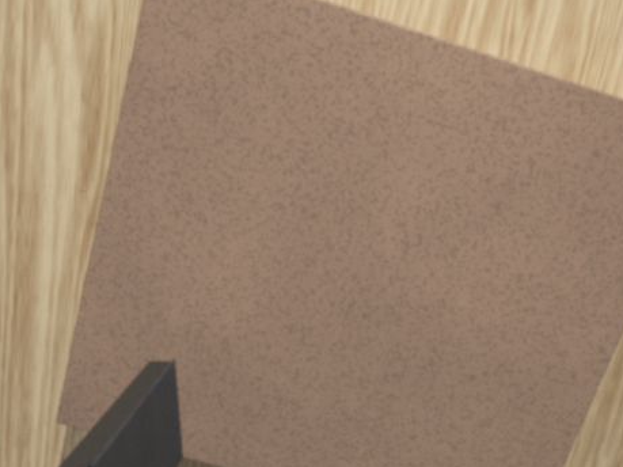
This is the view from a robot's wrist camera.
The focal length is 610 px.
Query: Find the depth of the box near (367,249). [cm] Format: JSON
Result: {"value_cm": 19.9}
Query: Is pixel (359,264) nearer to the point the photo was taken from than pixel (29,114)? Format: JSON
Result: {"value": true}
Query: In the actual world, pixel (29,114) is how far from the box near (367,249) (cm)? Format: JSON
Result: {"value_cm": 14.1}
Query: From where this photo was taken, how far away is pixel (341,207) (cm)? Format: JSON
Result: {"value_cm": 19.6}
Query: Could you estimate how far pixel (288,410) is from the camera (cm)? Format: JSON
Result: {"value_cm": 21.6}
